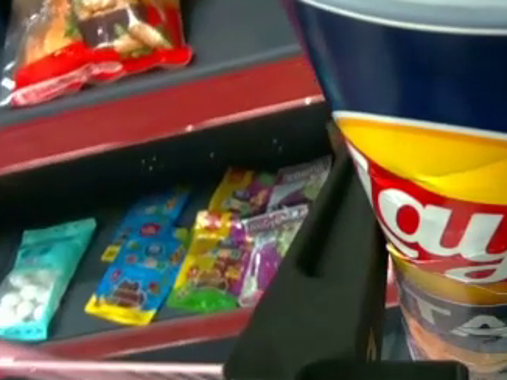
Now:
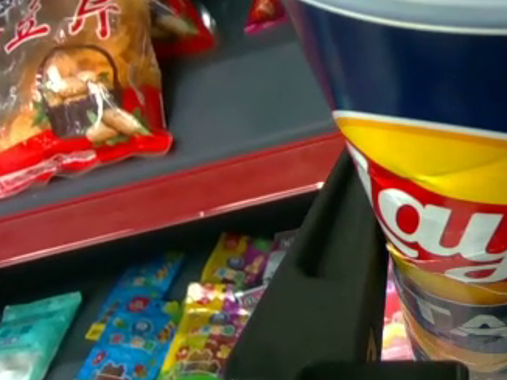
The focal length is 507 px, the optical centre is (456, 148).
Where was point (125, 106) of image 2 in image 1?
[149, 21]
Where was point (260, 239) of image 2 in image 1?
[264, 173]
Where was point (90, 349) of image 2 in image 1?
[107, 269]
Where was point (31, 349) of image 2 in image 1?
[51, 268]
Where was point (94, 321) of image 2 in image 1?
[109, 244]
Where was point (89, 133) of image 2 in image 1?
[116, 45]
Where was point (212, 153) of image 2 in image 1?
[229, 64]
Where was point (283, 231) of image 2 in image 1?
[287, 166]
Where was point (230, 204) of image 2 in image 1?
[246, 111]
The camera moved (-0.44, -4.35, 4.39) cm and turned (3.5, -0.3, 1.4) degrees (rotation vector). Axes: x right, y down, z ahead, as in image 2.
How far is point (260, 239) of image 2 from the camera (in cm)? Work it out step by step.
Same point in image 1: (264, 173)
Lens distortion: small
Corrected for the turn = (264, 173) rotated by (-3.5, 0.3, -1.4) degrees = (267, 209)
Disparity in y = 209 − 239 = -30 px
Pixels from centre = 209 − 148 = 61 px
Depth = (focal length × move down − pixels from centre × move ahead) ÷ disparity = (507 × (-4.35) − 61 × 4.39) ÷ (-30) = (-2205.45 − 267.79) ÷ (-30) = -2473.24 ÷ (-30) = 82.4 cm
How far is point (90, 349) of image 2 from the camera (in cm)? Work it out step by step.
Same point in image 1: (107, 269)
Lens distortion: small
Corrected for the turn = (107, 269) rotated by (-3.5, 0.3, -1.4) degrees = (108, 310)
Disparity in y = 310 − 349 = -39 px
Pixels from centre = 310 − 148 = 162 px
Depth = (focal length × move down − pixels from centre × move ahead) ÷ disparity = (507 × (-4.35) − 162 × 4.39) ÷ (-39) = (-2205.45 − 711.18) ÷ (-39) = -2916.63 ÷ (-39) = 74.8 cm
